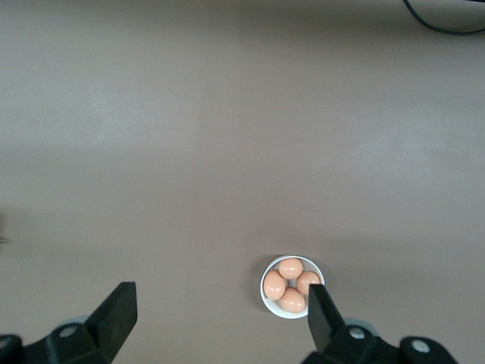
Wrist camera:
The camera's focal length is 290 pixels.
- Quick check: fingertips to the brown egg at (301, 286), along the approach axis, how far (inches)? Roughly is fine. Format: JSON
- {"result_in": 14}
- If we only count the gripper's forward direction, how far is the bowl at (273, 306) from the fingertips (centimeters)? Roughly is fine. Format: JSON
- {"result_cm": 35}
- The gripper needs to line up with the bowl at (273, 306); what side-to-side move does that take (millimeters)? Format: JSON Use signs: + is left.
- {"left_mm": -69}
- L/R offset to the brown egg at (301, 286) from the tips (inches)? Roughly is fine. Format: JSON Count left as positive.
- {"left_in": -5}
